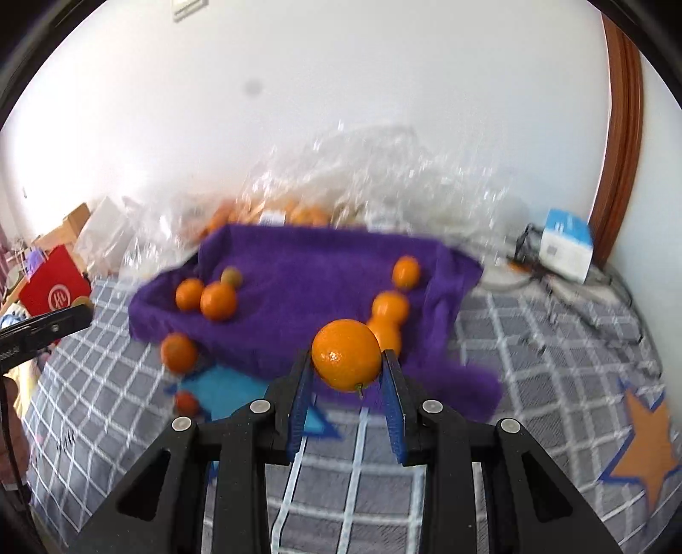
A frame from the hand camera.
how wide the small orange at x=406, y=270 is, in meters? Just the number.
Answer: 0.030
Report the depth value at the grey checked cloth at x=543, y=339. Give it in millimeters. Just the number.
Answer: 210
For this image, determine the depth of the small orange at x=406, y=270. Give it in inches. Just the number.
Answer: 10.8
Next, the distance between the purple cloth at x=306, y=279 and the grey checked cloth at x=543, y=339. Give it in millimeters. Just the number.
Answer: 277
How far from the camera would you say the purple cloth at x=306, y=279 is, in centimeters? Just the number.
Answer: 31.4
